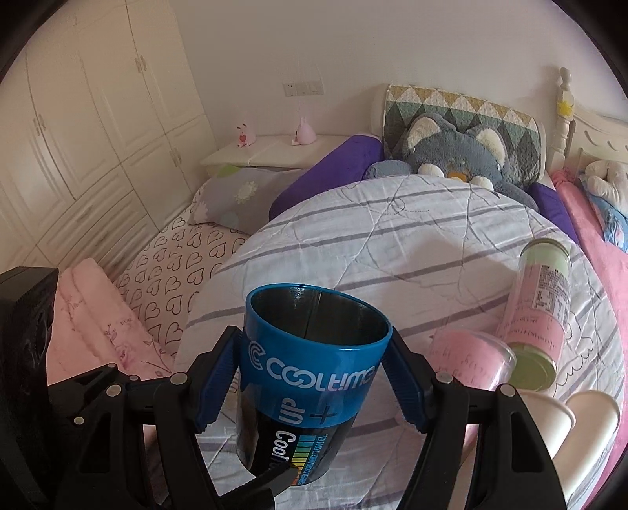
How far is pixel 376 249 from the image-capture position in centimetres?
25.9

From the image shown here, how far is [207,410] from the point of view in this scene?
0.066m

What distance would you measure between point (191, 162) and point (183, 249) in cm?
97.7

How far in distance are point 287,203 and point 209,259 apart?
517 mm

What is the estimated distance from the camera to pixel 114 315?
23.48 inches

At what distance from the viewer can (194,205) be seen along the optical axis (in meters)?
1.289

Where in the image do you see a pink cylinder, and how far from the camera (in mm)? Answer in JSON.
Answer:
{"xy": [471, 360], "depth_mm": 112}

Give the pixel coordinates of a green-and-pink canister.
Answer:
(542, 310)

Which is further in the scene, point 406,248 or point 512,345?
point 406,248

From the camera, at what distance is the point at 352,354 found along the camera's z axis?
0.261ft

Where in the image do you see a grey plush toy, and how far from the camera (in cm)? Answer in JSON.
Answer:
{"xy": [455, 157], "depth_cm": 63.6}

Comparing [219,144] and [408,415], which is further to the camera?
[219,144]

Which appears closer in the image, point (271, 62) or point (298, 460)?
point (298, 460)

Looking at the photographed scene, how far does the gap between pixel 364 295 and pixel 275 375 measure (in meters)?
0.155

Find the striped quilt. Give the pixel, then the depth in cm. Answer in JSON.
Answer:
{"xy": [412, 243], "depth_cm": 25.6}

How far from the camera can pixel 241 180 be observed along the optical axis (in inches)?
41.65

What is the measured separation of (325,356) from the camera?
0.078 m

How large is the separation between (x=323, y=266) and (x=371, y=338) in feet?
0.477

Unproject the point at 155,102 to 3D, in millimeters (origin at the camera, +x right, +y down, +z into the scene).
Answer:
(-1101, -1188, 1151)

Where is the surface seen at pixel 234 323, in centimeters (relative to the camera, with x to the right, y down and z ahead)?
(-7.2, 5.2, 22.3)

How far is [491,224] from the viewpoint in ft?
0.836
